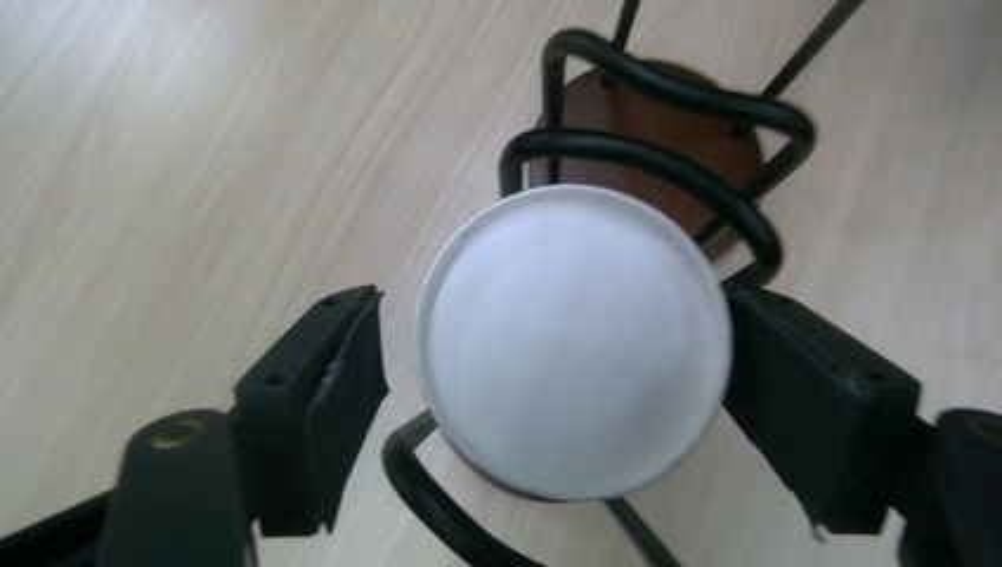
the white paper cup_width:
54 mm
distance from camera to the white paper cup:
96 mm
